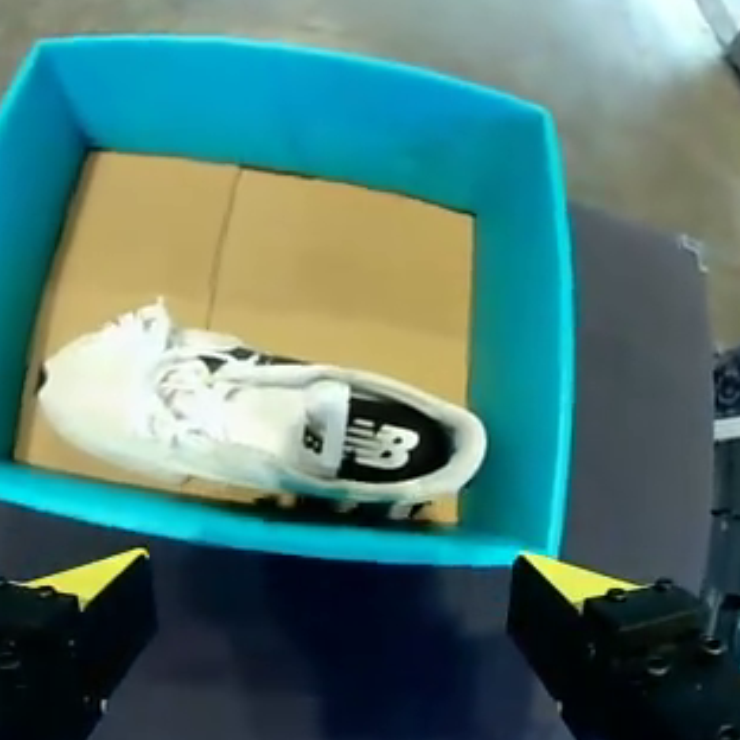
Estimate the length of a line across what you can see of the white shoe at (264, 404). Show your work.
True size: about 8.0 cm
Edges: (237, 489), (281, 356)
Apparent size = sqrt((281 - 237)^2 + (489 - 356)^2) = 140 px
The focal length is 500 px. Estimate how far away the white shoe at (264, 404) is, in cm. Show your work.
Distance from the camera = focal length * true size / apparent size = 500 * 8.0 / 140 = 28.6 cm
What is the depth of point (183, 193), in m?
0.383
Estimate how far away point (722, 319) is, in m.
1.470
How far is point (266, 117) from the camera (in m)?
0.333
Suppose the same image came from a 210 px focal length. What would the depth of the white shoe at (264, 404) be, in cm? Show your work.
Distance from the camera = focal length * true size / apparent size = 210 * 8.0 / 140 = 12.0 cm
